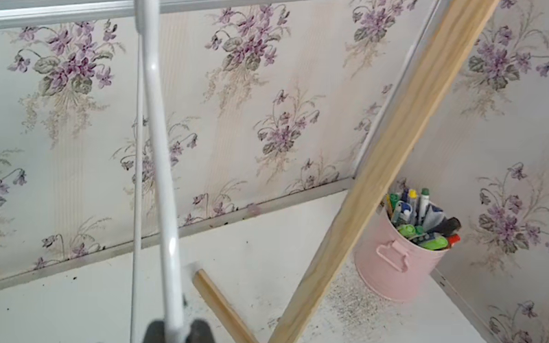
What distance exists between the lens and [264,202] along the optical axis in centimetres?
83.9

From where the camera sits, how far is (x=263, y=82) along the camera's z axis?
648mm

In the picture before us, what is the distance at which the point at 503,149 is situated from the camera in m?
0.750

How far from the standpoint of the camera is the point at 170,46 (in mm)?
517

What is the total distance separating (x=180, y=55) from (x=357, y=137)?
0.426 m

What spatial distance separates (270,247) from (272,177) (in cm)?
11.9

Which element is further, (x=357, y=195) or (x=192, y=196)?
(x=192, y=196)

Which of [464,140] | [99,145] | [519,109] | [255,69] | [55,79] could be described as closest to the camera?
[55,79]

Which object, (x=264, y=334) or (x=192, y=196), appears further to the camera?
(x=192, y=196)

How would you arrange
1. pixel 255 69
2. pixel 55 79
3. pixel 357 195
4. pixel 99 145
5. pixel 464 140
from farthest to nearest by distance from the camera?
pixel 464 140 > pixel 255 69 > pixel 99 145 > pixel 55 79 > pixel 357 195

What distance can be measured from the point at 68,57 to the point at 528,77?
602 mm

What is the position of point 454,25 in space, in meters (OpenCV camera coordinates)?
(0.116, -0.093, 0.324)

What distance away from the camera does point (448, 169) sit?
2.718 feet

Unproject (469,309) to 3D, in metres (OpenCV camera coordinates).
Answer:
(0.292, 0.192, 0.857)

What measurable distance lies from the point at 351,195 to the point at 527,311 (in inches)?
19.21

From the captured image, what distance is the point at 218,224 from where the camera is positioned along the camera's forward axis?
0.758 metres

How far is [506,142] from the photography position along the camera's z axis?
2.444 feet

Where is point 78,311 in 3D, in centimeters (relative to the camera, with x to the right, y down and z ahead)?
(-25.0, 16.5, 58.4)

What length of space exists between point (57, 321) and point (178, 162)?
0.795 feet

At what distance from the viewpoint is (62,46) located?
43.8cm

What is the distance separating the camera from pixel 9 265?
0.591 m

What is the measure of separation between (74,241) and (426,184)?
22.97 inches

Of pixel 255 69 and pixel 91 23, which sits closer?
pixel 91 23
